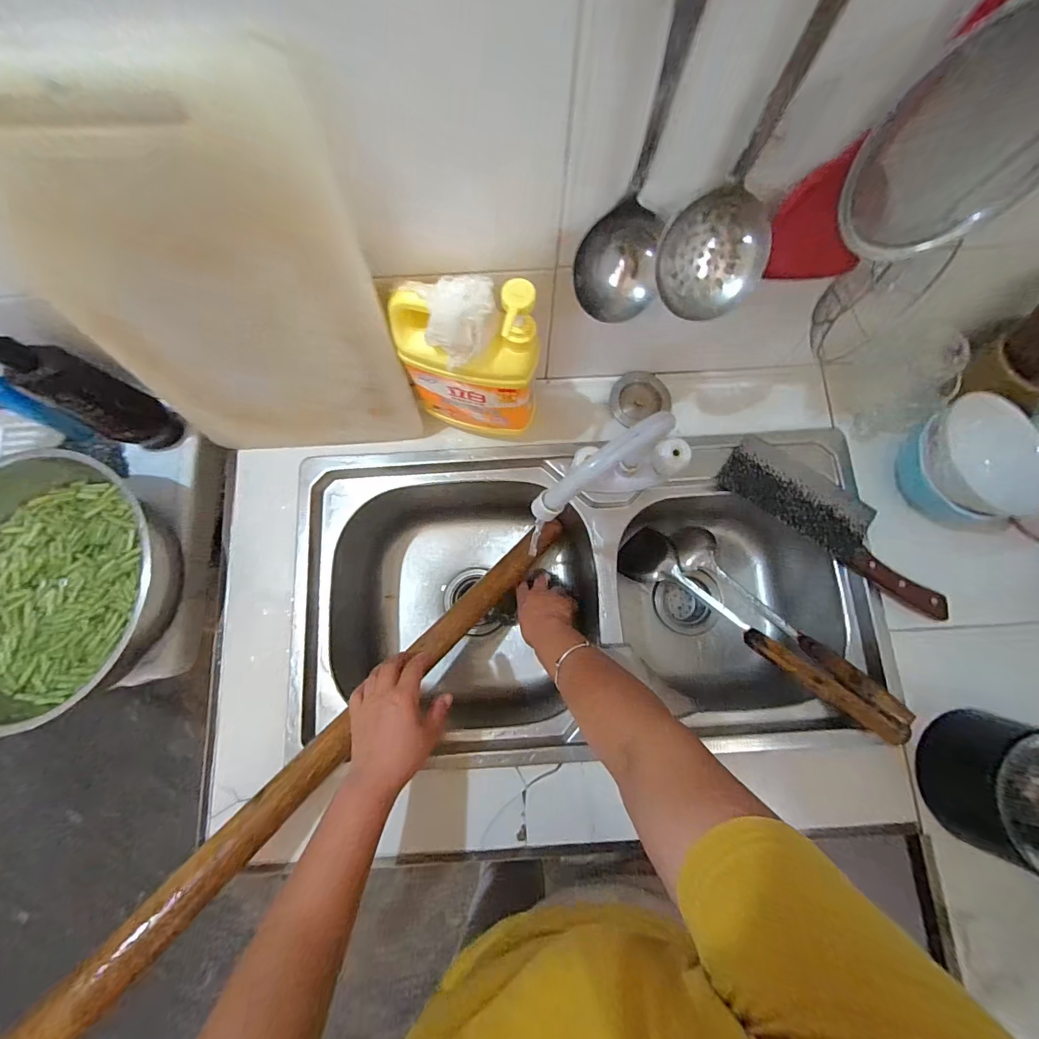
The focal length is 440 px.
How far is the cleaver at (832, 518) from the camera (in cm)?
56.2
